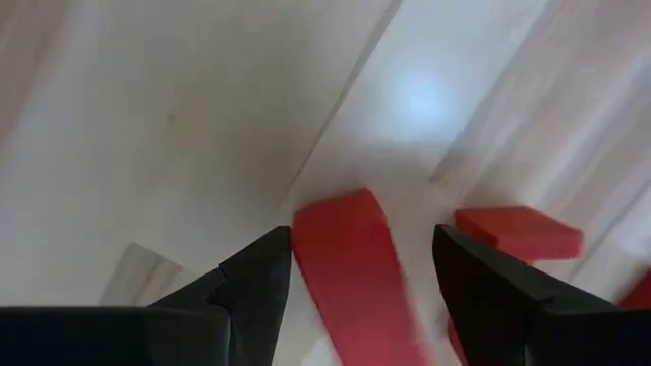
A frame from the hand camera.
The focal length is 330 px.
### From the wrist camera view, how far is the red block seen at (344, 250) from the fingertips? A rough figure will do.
1 cm

